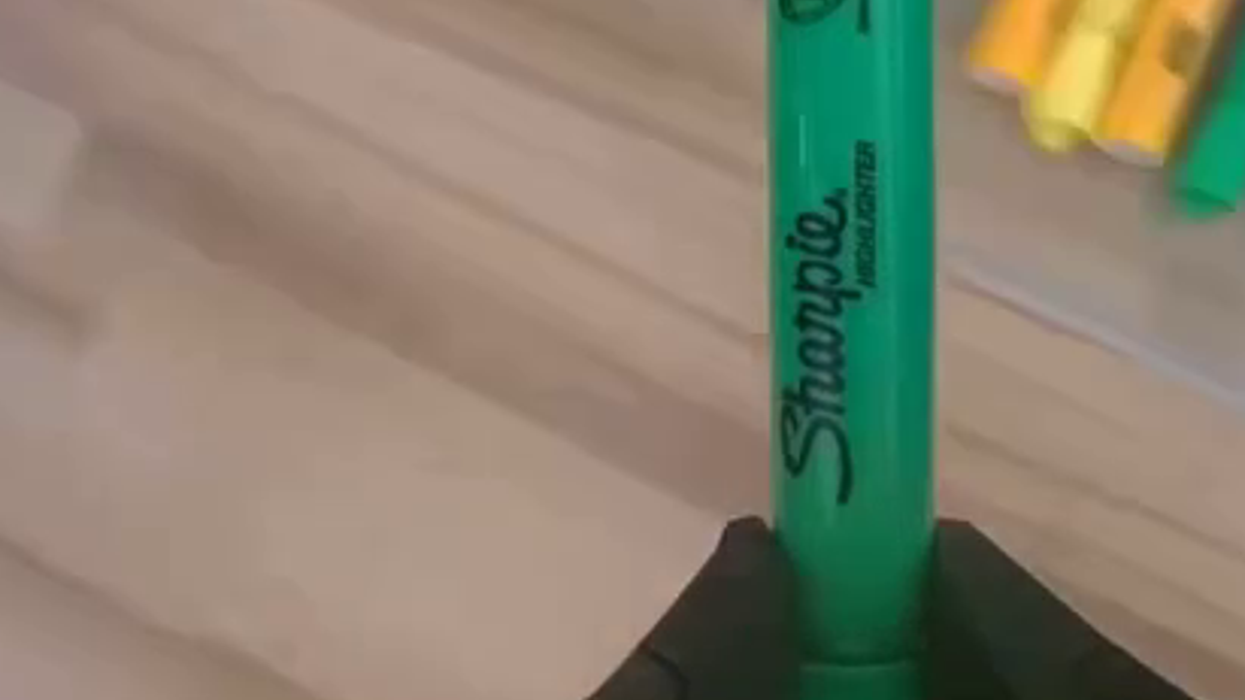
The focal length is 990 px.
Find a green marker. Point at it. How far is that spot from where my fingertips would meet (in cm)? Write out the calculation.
Where the fingertips would meet: at (838, 568), depth ≈ 10.9 cm
Green marker: at (843, 286), depth ≈ 9.4 cm
Forward = object depth - fingertip depth = 9.4 - 10.9 = -1.5 cm
Right of the fingertips ≈ -0.1 cm
Down from the fingertips ≈ -2.9 cm
Distance = √(forward² + right² + down²) = √((-1.5)² + (-0.1)² + (-2.9)²) = 3.3 cm
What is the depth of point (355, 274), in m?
0.287
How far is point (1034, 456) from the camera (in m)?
0.271
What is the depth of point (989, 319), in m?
0.269
